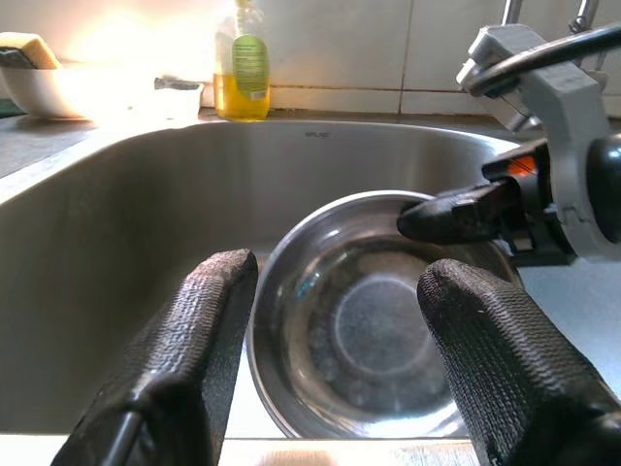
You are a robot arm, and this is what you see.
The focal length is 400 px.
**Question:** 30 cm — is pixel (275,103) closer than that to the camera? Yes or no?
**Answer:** no

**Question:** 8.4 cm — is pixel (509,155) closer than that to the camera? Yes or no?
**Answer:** no

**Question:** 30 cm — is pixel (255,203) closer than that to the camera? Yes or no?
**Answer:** no

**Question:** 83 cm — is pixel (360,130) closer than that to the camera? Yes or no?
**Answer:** yes

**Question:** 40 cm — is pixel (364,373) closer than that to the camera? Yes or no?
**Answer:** yes

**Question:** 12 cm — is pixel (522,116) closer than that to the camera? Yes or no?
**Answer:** no

